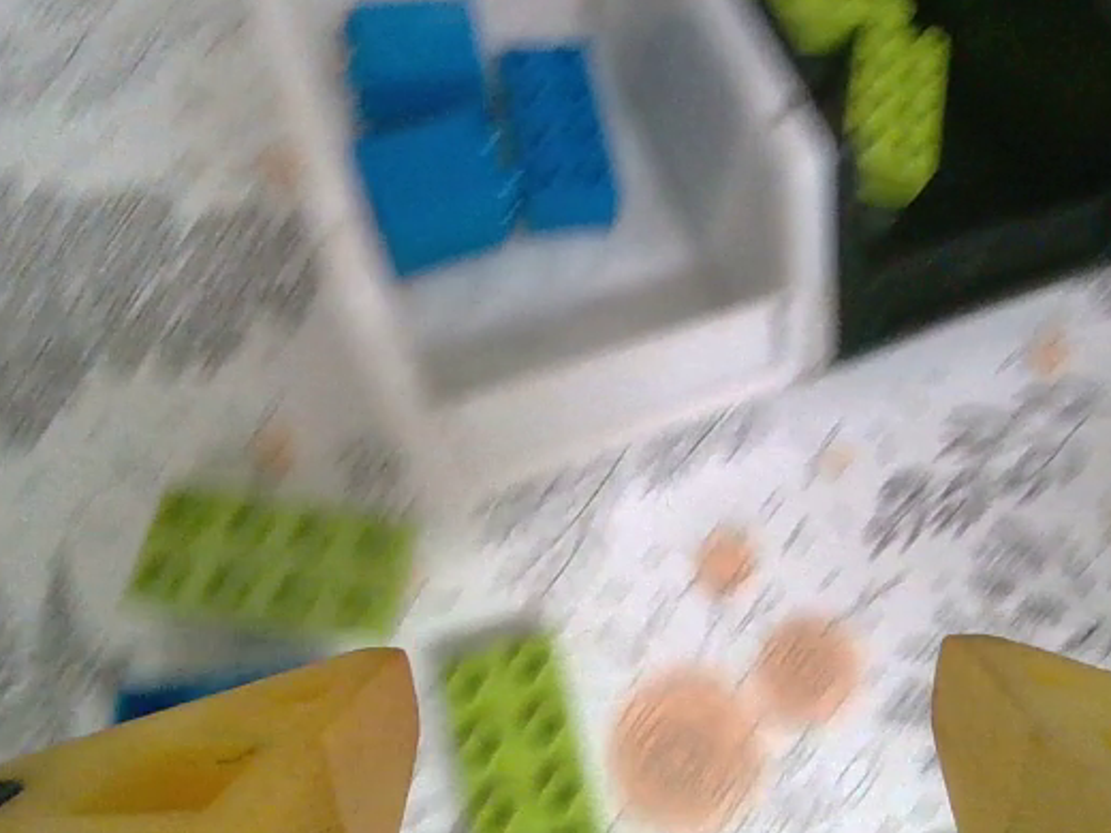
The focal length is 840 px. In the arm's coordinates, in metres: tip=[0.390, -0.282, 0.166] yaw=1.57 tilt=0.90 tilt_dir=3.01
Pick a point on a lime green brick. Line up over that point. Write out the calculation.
Lime green brick: pixel (528, 763)
Spot straight below the gripper: (587, 731)
Error right in the picture ≈ -0.015 m
Error up in the picture ≈ -0.007 m
Picture right, in the arm's axes = (cos(yaw), sin(yaw)) = (cos(1.57), sin(1.57)) = (0.001, 1.000)
Picture up, in the arm's axes = (-sin(yaw), cos(yaw)) = (-1.000, 0.001)
Move = error right × picture right + error up × picture up = -0.015 × (0.001, 1.000) + (-0.007) × (-1.000, 0.001) = (0.007, -0.015) m
Target = tip + move = (0.390, -0.282) + (0.007, -0.015) = (0.397, -0.297) m
Distance to move = √(0.007² + (-0.015)²) = 0.017 m
Lined up before the move (within 0.02 m)? 0.017 < 0.02, so yes
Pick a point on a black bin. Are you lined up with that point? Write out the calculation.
Black bin: pixel (994, 229)
Spot straight below the gripper: (587, 731)
Error right in the picture ≈ 0.115 m
Error up in the picture ≈ 0.137 m
Picture right, in the arm's axes = (cos(yaw), sin(yaw)) = (cos(1.57), sin(1.57)) = (0.001, 1.000)
Picture up, in the arm's axes = (-sin(yaw), cos(yaw)) = (-1.000, 0.001)
Move = error right × picture right + error up × picture up = 0.115 × (0.001, 1.000) + 0.137 × (-1.000, 0.001) = (-0.137, 0.115) m
Target = tip + move = (0.390, -0.282) + (-0.137, 0.115) = (0.253, -0.167) m
Distance to move = √((-0.137)² + 0.115²) = 0.179 m
Lined up (within 0.02 m)? 0.179 ≥ 0.02, so no
